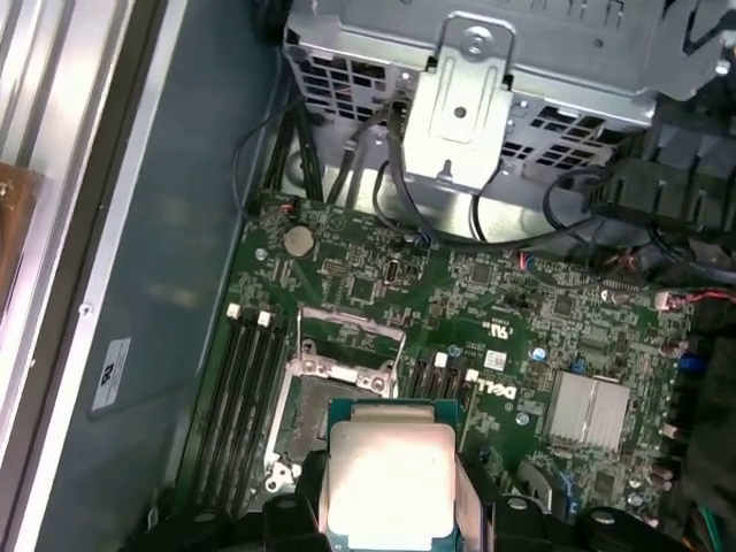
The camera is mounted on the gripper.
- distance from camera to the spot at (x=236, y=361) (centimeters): 30.4
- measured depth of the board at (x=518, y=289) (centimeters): 30.4
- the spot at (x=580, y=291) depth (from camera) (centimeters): 30.2
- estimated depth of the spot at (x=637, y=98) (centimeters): 22.8
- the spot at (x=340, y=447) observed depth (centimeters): 15.3
